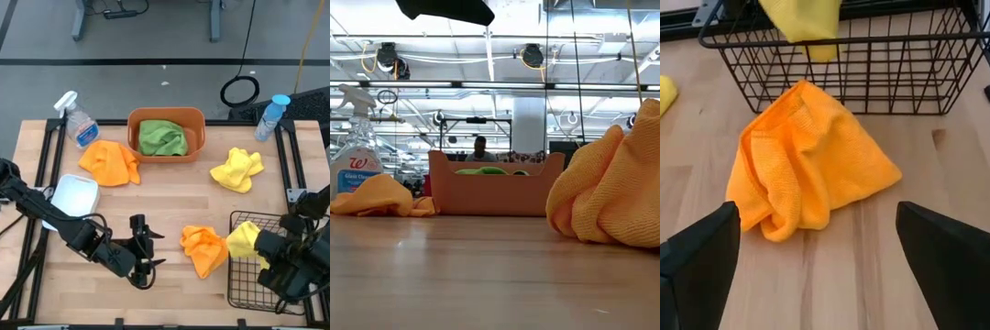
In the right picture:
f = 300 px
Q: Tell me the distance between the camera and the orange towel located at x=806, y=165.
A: Roughly 25.4 cm
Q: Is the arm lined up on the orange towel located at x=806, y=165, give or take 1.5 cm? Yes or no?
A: No
